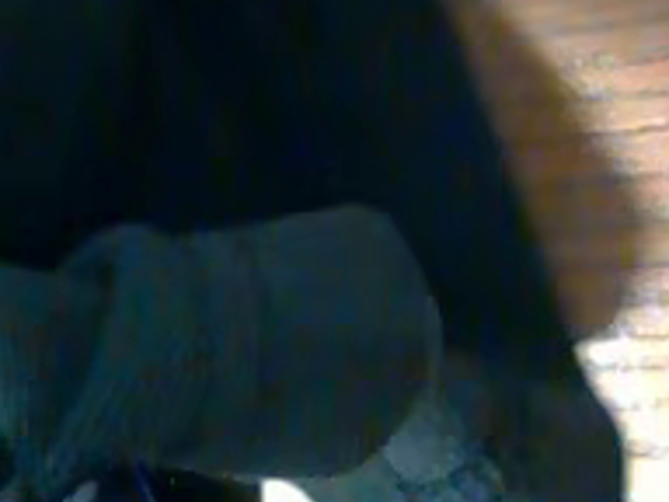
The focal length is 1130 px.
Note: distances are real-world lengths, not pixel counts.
**Question:** how far the spot at x=538, y=141 from the spot at x=545, y=85
Answer in a sentence.
**Answer:** The real-world distance between the spot at x=538, y=141 and the spot at x=545, y=85 is approximately 0.7 centimeters.

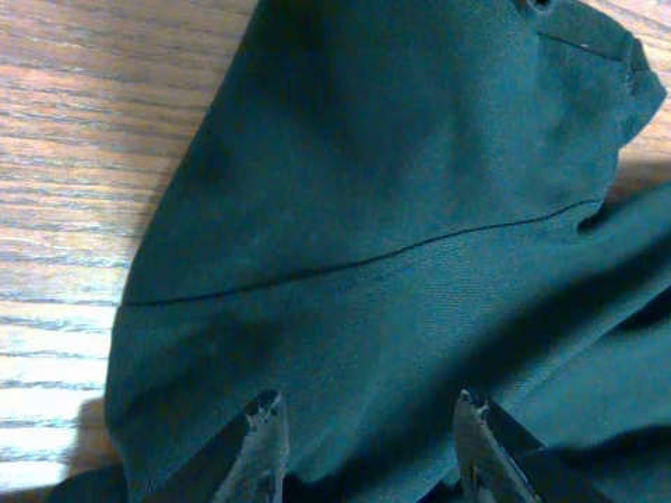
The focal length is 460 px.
**Question:** how far the spot at x=201, y=418 from the spot at x=404, y=436
Answer in a sentence.
**Answer:** The real-world distance between the spot at x=201, y=418 and the spot at x=404, y=436 is approximately 7.5 centimeters.

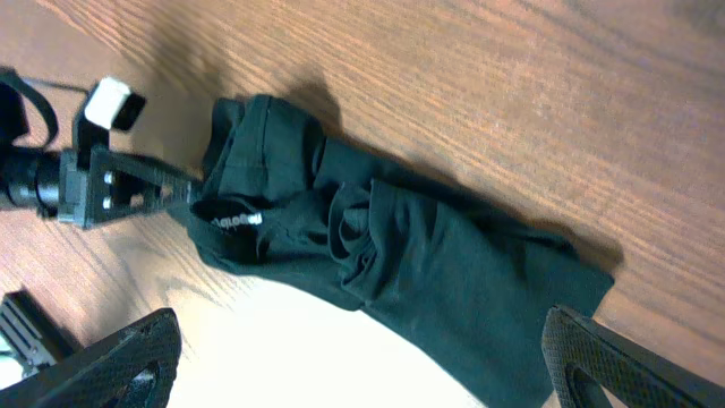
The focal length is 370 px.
**Question:** how far the spot at x=39, y=311 from the spot at x=119, y=62
Answer in a sentence.
**Answer:** The real-world distance between the spot at x=39, y=311 and the spot at x=119, y=62 is approximately 38.0 centimeters.

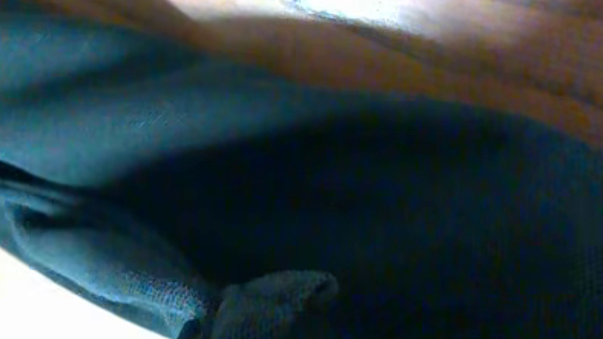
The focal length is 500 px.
**Question:** how far the spot at x=74, y=255 from the spot at x=355, y=238
Answer in a sentence.
**Answer:** The real-world distance between the spot at x=74, y=255 and the spot at x=355, y=238 is approximately 9.5 centimeters.

